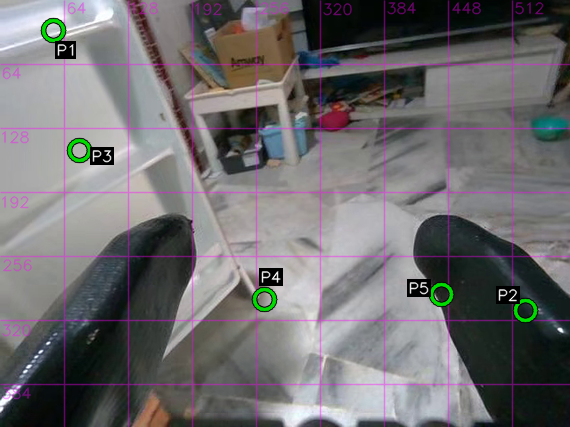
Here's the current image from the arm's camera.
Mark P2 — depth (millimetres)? 64 millimetres.
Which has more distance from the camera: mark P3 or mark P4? Mark P4.
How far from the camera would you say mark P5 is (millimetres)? 92 millimetres.
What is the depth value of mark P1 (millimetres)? 444 millimetres.
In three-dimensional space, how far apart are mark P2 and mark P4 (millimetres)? 1076 millimetres.
